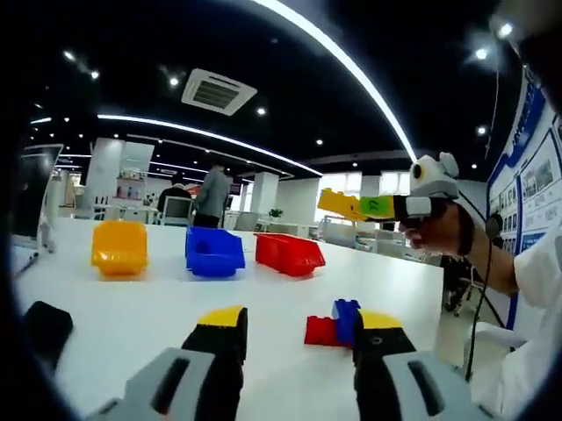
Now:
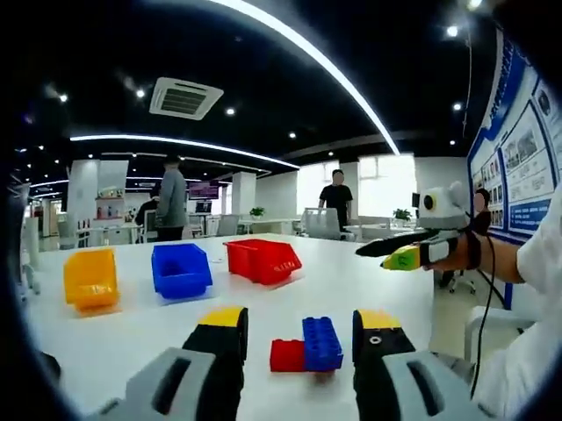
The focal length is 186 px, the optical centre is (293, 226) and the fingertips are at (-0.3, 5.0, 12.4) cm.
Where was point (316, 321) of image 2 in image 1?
[346, 303]
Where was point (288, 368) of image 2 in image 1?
[320, 342]
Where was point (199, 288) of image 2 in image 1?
[230, 270]
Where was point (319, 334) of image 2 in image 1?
[349, 314]
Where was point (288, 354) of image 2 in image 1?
[321, 329]
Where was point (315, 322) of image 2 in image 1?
[346, 303]
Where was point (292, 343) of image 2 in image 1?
[325, 320]
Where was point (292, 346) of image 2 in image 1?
[325, 323]
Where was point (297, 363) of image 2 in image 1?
[328, 338]
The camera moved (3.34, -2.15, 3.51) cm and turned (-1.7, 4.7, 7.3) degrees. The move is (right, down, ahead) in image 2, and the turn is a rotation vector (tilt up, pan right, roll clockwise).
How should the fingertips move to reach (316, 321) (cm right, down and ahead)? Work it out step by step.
Same point in image 1: (346, 303)
Lens distortion: too large to triangulate
Depth by eye ~ 17.8 cm
Right of the camera ~ 2.4 cm
Down from the camera ~ 10.1 cm
Offset = (right, down, depth) - fingertips = (2.4, 10.1, 17.8) - (-0.3, 5.0, 12.4) = (2.7, 5.1, 5.4) cm
Would closing now pinch that exact spot? no
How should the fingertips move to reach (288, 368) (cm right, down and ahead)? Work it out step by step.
Same point in image 1: (320, 342)
Lens distortion: too large to triangulate
Depth by eye ~ 14.2 cm
Right of the camera ~ -0.5 cm
Down from the camera ~ 13.9 cm
Offset = (right, down, depth) - fingertips = (-0.5, 13.9, 14.2) - (-0.3, 5.0, 12.4) = (-0.2, 8.9, 1.8) cm
Would closing now pinch that exact spot? no
